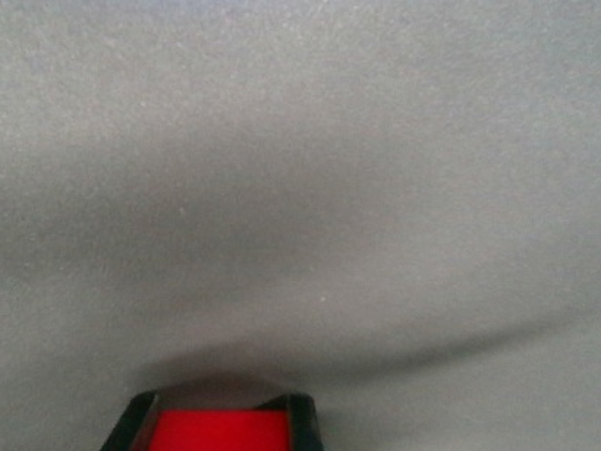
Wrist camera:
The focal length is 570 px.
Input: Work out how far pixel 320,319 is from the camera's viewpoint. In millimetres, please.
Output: 144
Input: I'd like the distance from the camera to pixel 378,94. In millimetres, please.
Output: 131
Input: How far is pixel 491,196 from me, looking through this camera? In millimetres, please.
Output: 142
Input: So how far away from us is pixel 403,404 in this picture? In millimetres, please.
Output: 154
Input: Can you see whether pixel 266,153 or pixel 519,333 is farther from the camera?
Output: pixel 519,333
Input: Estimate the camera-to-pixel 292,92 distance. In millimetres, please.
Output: 128
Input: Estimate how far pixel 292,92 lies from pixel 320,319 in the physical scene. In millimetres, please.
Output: 56
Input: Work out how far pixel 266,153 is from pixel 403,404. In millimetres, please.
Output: 78
